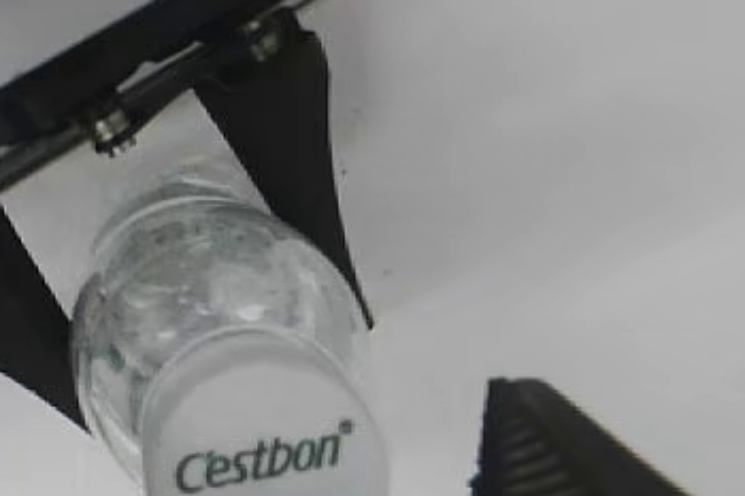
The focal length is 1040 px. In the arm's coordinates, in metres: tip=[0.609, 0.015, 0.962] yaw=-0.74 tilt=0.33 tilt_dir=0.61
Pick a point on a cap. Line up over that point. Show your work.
Cap: at (271, 471)
Where the gripper would land: (217, 436)
Offset right in the picture ≈ 0.008 m
Offset up in the picture ≈ -0.005 m
Picture right, in the arm's axes = (cos(yaw), sin(yaw)) = (cos(-0.74), sin(-0.74)) = (0.738, -0.674)
Picture up, in the arm's axes = (-sin(yaw), cos(yaw)) = (0.674, 0.738)
Move = offset right * picture right + offset up * picture up = 0.008 * (0.738, -0.674) + (-0.005) * (0.674, 0.738) = (0.003, -0.009) m
Target = tip + move = (0.609, 0.015) + (0.003, -0.009) = (0.612, 0.006) m
Length of the move = sqrt(0.003^2 + (-0.009)^2) = 0.009 m
Already lined up (within 0.02 m)? 0.009 < 0.02, so yes
